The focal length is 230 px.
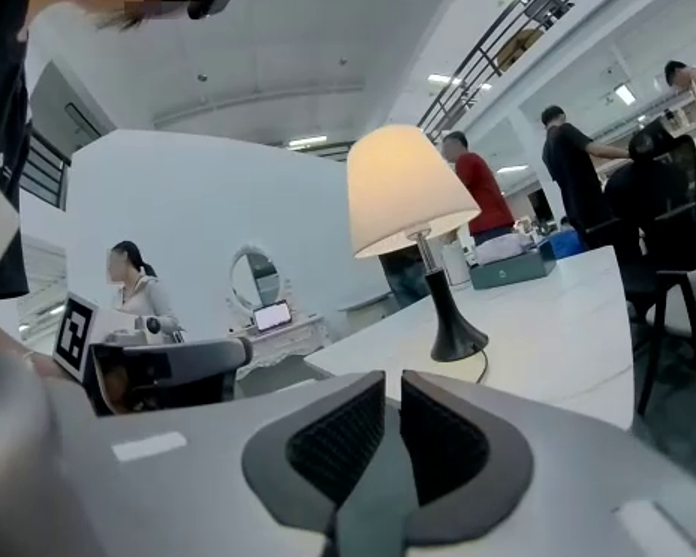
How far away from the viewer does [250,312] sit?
6.860ft

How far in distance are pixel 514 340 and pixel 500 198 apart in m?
1.449

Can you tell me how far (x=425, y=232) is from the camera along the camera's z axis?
32.9cm

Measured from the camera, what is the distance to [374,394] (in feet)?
0.333

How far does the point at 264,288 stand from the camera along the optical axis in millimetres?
2208

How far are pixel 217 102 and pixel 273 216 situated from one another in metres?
3.991

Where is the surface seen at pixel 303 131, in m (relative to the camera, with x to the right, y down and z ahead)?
(-1.239, -3.618, 5.055)

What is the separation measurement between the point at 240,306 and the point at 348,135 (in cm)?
513.4

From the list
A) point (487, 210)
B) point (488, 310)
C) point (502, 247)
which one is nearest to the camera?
point (488, 310)

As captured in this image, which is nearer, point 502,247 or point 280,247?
point 502,247

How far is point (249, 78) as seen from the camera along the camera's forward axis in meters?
3.476

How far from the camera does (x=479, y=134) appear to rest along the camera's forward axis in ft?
8.607

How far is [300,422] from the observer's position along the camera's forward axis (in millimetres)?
70

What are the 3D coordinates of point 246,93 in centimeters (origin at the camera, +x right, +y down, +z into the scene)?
(-230.8, -376.1, 382.8)

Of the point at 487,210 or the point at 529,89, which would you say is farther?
the point at 529,89

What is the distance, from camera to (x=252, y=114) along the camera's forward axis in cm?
429.6

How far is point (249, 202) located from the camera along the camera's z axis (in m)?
2.180

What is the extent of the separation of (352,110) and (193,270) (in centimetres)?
501.3

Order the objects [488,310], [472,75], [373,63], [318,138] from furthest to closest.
1. [318,138]
2. [373,63]
3. [472,75]
4. [488,310]

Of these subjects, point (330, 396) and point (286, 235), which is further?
point (286, 235)

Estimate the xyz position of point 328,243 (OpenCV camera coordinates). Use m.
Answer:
(-0.211, -0.371, 2.409)

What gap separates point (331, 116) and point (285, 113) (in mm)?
1105

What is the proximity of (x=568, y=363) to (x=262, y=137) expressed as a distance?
6405mm
